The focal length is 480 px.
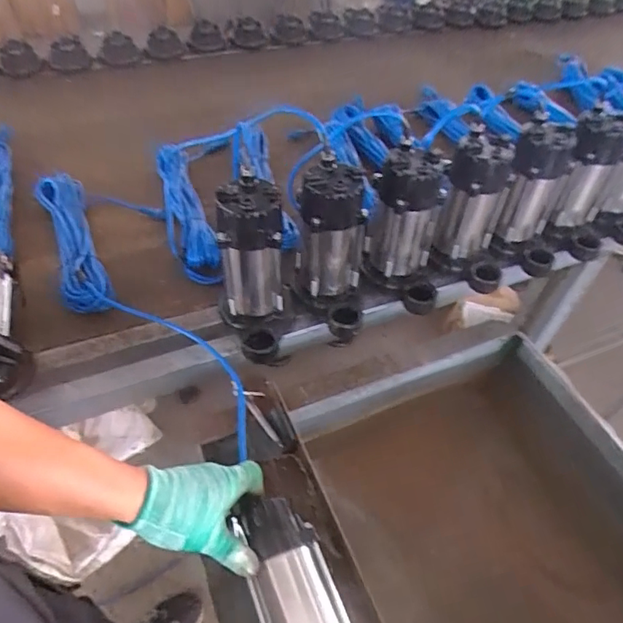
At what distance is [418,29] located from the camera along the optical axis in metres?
1.56

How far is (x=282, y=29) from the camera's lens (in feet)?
4.61

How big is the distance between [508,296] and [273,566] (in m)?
1.41

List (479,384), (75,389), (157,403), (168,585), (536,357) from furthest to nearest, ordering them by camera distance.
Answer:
(157,403), (168,585), (479,384), (536,357), (75,389)

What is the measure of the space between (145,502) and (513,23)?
194.1 centimetres

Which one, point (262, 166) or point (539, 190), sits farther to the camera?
point (262, 166)

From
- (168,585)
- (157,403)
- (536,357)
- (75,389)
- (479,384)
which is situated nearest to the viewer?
(75,389)

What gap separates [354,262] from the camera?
75.0 centimetres

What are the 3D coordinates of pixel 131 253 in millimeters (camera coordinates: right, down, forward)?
(-340, -109, 910)

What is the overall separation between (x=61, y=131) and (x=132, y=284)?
550 millimetres

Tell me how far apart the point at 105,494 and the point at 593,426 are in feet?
2.21

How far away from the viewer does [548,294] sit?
1.10 metres

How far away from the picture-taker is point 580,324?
154.6 centimetres

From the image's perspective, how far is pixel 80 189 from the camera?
938 mm

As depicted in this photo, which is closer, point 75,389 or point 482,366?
point 75,389

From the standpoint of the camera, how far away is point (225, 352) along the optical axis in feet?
2.47

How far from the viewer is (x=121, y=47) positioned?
1.32m

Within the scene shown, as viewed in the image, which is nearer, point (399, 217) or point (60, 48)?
point (399, 217)

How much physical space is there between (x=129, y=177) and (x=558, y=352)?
1374 millimetres

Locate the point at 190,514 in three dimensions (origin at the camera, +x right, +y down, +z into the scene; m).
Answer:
(-0.112, 0.187, 0.445)

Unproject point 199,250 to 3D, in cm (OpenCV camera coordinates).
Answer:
(-20.3, -11.1, 87.5)

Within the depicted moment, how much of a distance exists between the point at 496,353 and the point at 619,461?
22.8cm

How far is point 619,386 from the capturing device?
1.82 m
